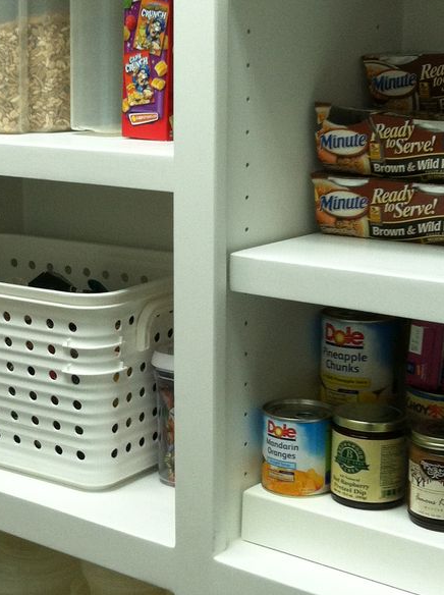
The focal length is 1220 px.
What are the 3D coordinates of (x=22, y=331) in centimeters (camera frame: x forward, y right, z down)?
(140, -23, 4)

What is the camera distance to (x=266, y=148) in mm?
1238

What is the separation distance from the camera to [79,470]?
1398mm

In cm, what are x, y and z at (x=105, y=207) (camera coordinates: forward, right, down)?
(176, -17, -13)

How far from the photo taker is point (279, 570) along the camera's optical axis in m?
1.21

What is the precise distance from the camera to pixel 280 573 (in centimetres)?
121

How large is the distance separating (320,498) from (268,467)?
6 centimetres

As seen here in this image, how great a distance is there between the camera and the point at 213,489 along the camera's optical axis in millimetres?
1225

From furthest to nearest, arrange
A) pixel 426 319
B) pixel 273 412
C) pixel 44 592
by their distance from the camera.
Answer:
pixel 44 592 > pixel 273 412 > pixel 426 319

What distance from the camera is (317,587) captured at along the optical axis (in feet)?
3.86

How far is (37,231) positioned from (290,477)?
75 cm

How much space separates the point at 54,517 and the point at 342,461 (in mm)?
344

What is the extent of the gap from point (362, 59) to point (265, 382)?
1.24 feet

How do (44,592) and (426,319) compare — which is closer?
(426,319)

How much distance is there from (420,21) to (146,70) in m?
0.33

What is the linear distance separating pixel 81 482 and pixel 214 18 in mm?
566

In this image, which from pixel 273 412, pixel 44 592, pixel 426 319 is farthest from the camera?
pixel 44 592

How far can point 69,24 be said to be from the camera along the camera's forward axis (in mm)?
1426

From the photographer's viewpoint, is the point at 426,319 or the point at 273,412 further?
the point at 273,412

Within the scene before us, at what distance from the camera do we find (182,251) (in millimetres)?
1199

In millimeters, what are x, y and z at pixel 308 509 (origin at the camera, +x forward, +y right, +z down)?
(1227, 85, 212)

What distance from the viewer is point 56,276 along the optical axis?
1615 mm

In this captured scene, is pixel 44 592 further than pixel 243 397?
Yes
